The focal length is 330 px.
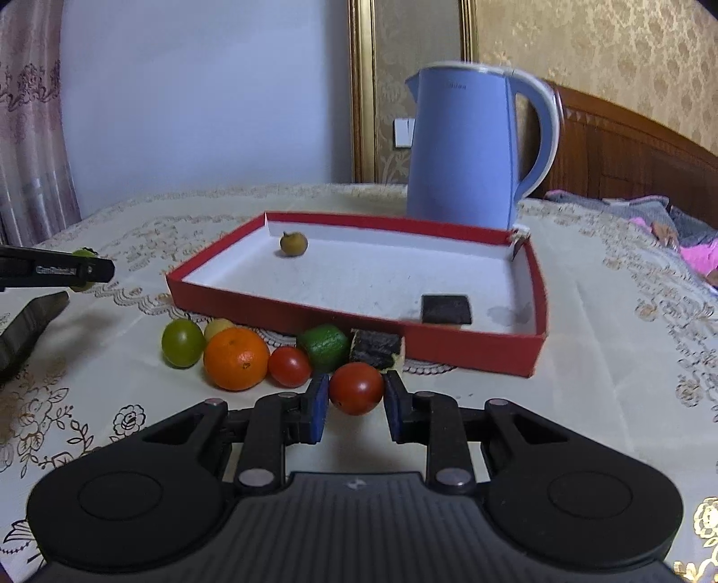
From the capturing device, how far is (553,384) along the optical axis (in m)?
0.20

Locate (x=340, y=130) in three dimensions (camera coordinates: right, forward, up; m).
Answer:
(-0.052, 1.029, 0.567)

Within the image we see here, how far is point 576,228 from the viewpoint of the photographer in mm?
464

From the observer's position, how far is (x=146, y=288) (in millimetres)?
330

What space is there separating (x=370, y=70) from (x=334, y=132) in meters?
0.26

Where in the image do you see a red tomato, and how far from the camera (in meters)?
(357, 388), 0.130 meters

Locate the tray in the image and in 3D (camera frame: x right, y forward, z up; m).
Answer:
[359,321], at (0.002, 0.215, -0.014)

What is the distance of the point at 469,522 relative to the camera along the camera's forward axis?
0.04 meters

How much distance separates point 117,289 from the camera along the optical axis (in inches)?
13.07

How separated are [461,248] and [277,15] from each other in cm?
107.5

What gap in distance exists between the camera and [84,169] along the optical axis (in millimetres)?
1003

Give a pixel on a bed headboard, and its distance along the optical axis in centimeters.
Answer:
(628, 157), 91.7 centimeters

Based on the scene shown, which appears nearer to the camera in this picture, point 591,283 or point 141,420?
point 141,420

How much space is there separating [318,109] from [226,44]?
1.412ft

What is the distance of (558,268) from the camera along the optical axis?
1.115ft

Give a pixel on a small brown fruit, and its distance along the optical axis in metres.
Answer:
(294, 243), 0.358 metres

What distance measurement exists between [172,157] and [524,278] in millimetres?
1241

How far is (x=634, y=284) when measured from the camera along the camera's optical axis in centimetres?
30.4

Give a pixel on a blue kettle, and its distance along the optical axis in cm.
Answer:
(471, 144), 35.5 cm

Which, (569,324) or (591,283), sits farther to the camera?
(591,283)

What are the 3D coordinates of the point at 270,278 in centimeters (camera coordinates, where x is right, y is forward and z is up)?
(-8.6, 33.0, 2.1)

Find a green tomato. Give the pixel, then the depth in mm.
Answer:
(183,343), 213 mm

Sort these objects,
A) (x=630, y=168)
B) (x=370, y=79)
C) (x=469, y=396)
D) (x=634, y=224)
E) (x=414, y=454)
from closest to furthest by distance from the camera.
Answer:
(x=414, y=454)
(x=469, y=396)
(x=634, y=224)
(x=370, y=79)
(x=630, y=168)
